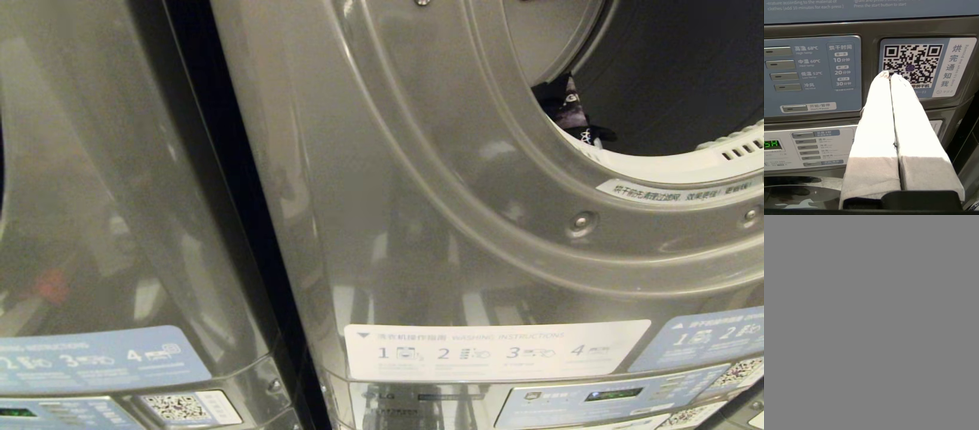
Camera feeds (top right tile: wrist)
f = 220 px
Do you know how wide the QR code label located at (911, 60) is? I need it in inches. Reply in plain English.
I'd put it at 3.8 in.
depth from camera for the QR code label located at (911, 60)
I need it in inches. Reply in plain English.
Depth: 9.2 in.
